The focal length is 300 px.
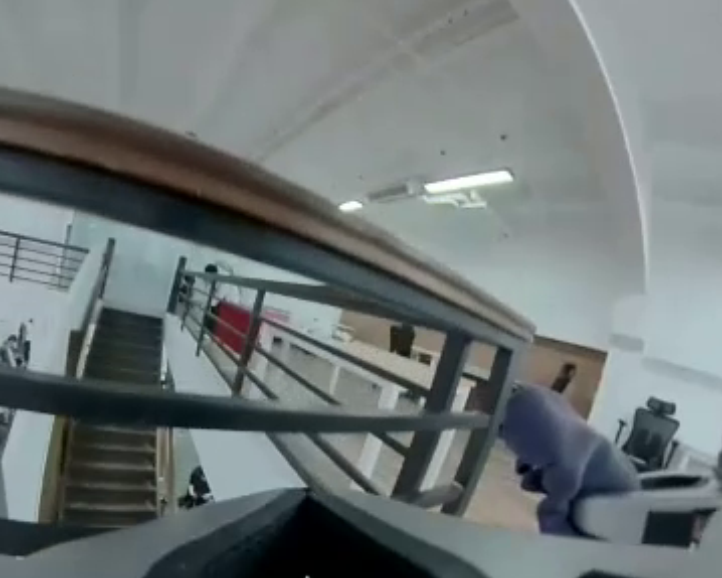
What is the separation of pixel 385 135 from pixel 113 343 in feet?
17.401

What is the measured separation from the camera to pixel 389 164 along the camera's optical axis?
4.805 metres

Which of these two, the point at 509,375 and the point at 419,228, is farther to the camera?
the point at 419,228

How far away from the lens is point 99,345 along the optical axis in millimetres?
3742

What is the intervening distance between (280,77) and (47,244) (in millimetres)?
4848

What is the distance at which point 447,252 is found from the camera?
560.9 centimetres

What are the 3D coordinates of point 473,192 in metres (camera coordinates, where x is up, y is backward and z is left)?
(1.272, -3.978, -1.479)

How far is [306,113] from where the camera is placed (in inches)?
153.84

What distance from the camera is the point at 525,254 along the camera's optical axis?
178.07 inches

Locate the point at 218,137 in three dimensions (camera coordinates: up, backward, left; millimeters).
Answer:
(2891, -5066, 2512)

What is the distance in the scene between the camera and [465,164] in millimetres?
4262

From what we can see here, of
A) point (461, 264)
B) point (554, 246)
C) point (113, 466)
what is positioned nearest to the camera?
point (113, 466)

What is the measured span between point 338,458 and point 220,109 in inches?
202.62

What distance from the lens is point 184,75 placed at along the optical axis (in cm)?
342.4

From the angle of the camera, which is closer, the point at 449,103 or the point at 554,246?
the point at 449,103

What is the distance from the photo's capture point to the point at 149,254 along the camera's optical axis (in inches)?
242.73

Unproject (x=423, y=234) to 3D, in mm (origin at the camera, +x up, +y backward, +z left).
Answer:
(1074, -6101, -1230)

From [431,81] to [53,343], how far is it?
4.712 metres

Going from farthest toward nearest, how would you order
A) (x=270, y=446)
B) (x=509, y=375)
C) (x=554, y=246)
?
1. (x=554, y=246)
2. (x=270, y=446)
3. (x=509, y=375)

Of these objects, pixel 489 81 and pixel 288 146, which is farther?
pixel 288 146

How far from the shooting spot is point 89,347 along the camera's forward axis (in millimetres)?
3598

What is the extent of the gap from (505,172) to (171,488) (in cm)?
518.5

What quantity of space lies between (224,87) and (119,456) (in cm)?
524.9
